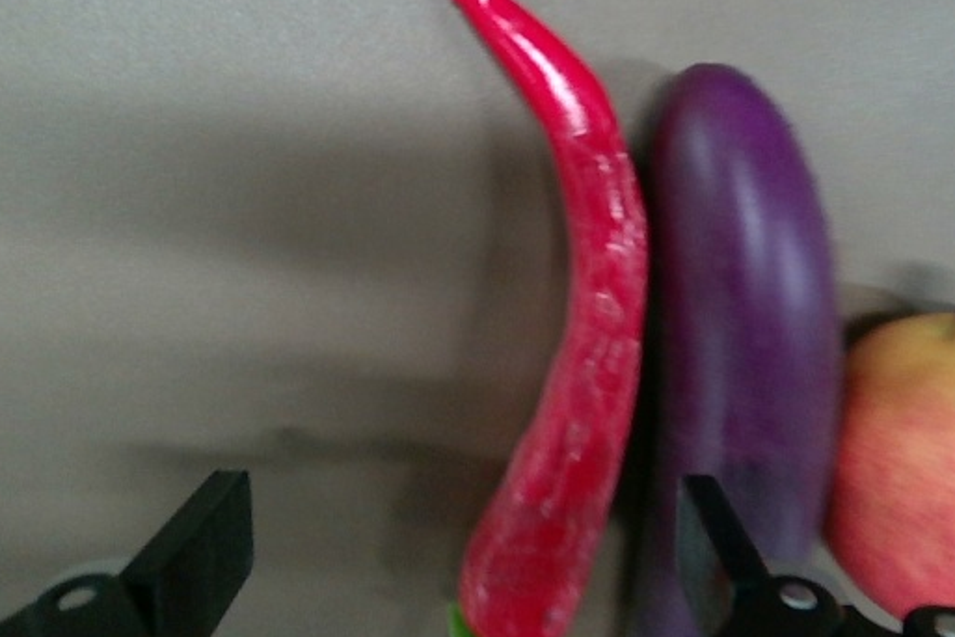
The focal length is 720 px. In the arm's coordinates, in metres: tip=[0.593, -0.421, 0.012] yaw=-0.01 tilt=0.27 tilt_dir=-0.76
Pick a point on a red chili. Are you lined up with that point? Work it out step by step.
Red chili: pixel (533, 544)
Where the gripper would land: (457, 450)
Gap right in the picture: about 0.014 m
Gap up in the picture: about -0.011 m
Picture right, in the arm's axes = (cos(yaw), sin(yaw)) = (cos(-0.01), sin(-0.01)) = (1.000, -0.010)
Picture up, in the arm's axes = (-sin(yaw), cos(yaw)) = (0.010, 1.000)
Move = gap right * picture right + gap up * picture up = 0.014 * (1.000, -0.010) + (-0.011) * (0.010, 1.000) = (0.014, -0.011) m
Goal = tip + move = (0.593, -0.421) + (0.014, -0.011) = (0.607, -0.432) m
Distance to move = sqrt(0.014^2 + (-0.011)^2) = 0.018 m
Lined up (within 0.02 m)? 0.018 < 0.02, so yes
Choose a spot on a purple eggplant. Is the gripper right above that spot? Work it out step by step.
Purple eggplant: pixel (743, 362)
Where the gripper would land: (457, 450)
Gap right in the picture: about 0.059 m
Gap up in the picture: about 0.032 m
Picture right, in the arm's axes = (cos(yaw), sin(yaw)) = (cos(-0.01), sin(-0.01)) = (1.000, -0.010)
Picture up, in the arm's axes = (-sin(yaw), cos(yaw)) = (0.010, 1.000)
Move = gap right * picture right + gap up * picture up = 0.059 * (1.000, -0.010) + 0.032 * (0.010, 1.000) = (0.059, 0.031) m
Goal = tip + move = (0.593, -0.421) + (0.059, 0.031) = (0.652, -0.390) m
Distance to move = sqrt(0.059^2 + 0.031^2) = 0.067 m
Lined up (within 0.02 m)? 0.067 >= 0.02, so no
